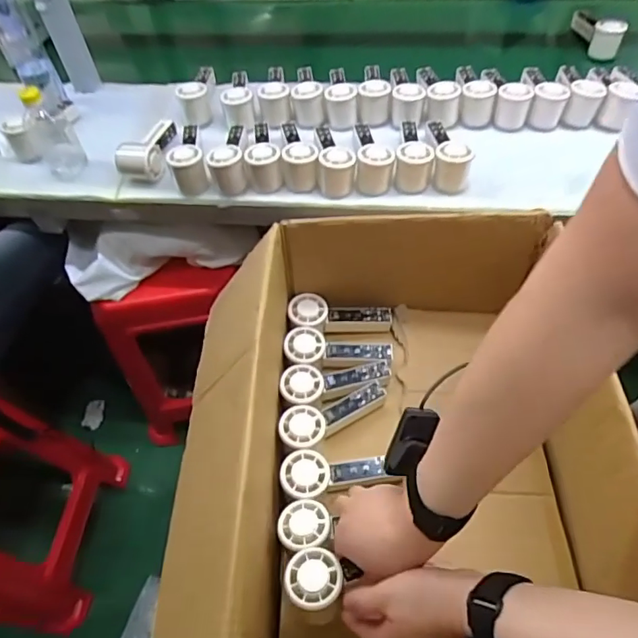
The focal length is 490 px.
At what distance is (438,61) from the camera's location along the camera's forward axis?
1.20 metres

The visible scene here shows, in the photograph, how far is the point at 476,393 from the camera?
0.34m

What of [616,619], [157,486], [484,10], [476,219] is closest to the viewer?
[616,619]

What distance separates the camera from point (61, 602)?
3.616ft

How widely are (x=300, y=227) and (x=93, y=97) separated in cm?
70.1

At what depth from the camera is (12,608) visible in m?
1.06

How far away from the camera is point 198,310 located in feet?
3.30

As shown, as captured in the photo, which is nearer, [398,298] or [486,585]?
[486,585]

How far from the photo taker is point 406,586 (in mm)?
410

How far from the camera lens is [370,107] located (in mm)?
887

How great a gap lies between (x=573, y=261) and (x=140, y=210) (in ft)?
2.48

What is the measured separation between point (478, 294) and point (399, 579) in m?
0.45

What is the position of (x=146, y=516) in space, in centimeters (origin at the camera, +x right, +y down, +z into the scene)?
(-46.9, 53.7, 134.4)

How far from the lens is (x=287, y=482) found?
0.57m

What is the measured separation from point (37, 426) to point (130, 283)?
0.39 meters

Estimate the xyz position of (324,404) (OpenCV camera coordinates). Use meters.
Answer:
(0.008, 0.117, 0.678)

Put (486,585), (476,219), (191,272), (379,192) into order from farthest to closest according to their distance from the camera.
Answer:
(191,272), (379,192), (476,219), (486,585)

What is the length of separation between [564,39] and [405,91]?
56.7cm

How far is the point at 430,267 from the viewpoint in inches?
27.66

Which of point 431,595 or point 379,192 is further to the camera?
point 379,192

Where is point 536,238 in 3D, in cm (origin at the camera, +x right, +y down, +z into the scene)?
(28.4, -10.5, 64.6)

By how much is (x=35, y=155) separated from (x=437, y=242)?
74.1cm

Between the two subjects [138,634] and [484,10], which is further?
[484,10]
